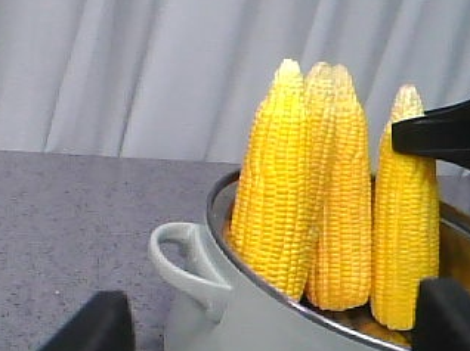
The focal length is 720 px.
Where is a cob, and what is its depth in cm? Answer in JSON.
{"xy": [404, 192], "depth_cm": 53.3}
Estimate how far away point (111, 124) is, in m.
0.814
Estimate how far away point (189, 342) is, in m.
0.440
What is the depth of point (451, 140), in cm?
50.6
